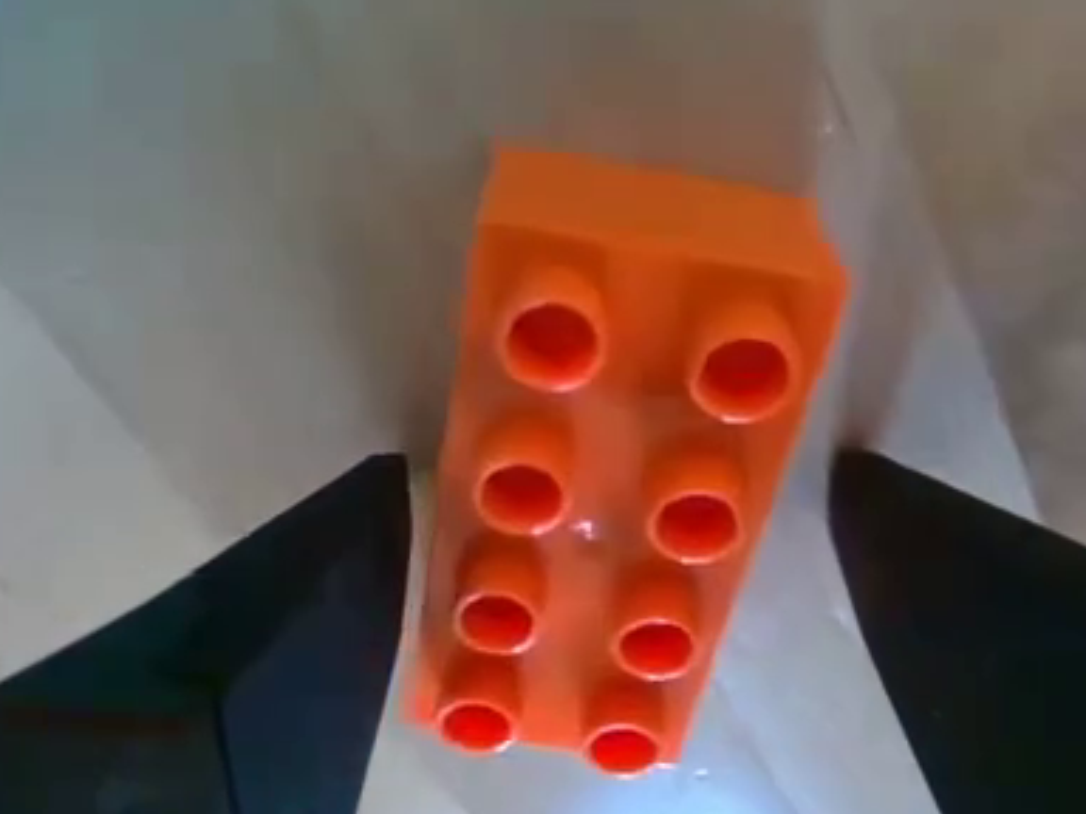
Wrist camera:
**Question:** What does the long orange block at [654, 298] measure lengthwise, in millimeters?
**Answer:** Around 63 mm

